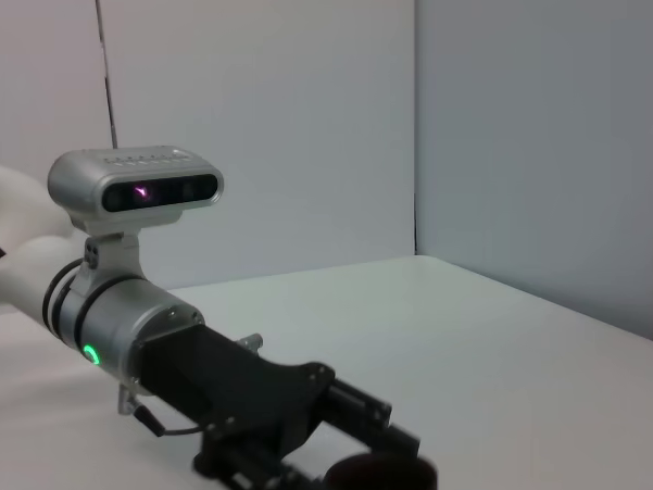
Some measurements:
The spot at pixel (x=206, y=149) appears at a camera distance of 83.1 centimeters.
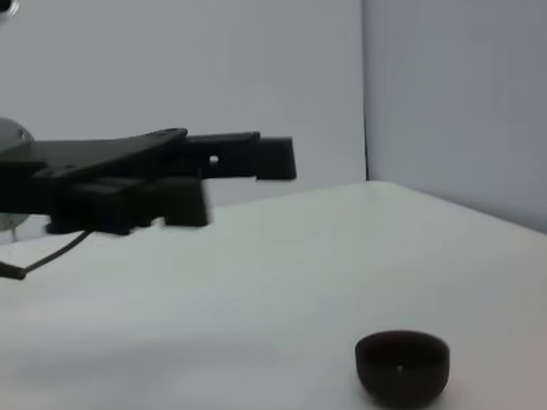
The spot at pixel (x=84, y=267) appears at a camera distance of 74.3 centimeters.
